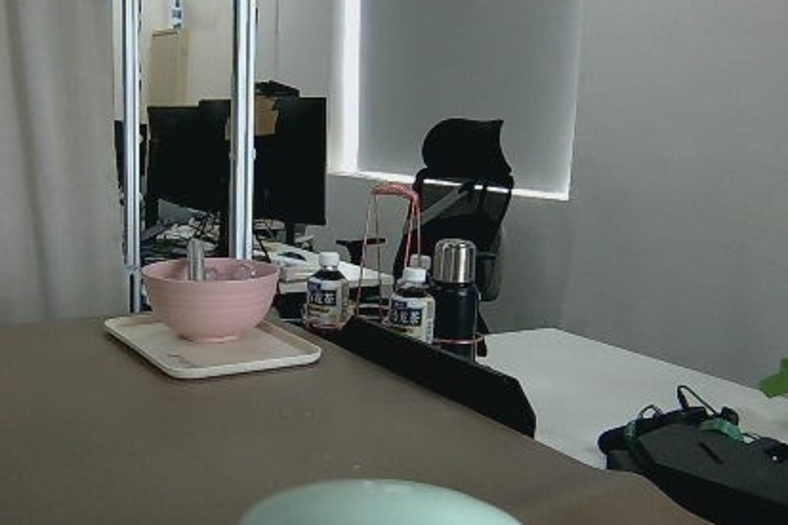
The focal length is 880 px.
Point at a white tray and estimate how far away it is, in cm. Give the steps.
Position in the image: (266, 346)
Opposite edges: (125, 343), (319, 355)
Span in the image = sqrt((319 - 125)^2 + (355 - 343)^2) = 194 px
Physical span ≈ 26.3 cm
Distance = focal length * physical span / span in the image = 880 * 26.3 / 194 = 119.3 cm
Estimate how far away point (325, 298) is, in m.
1.320
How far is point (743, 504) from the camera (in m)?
0.726
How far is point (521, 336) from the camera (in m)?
1.741
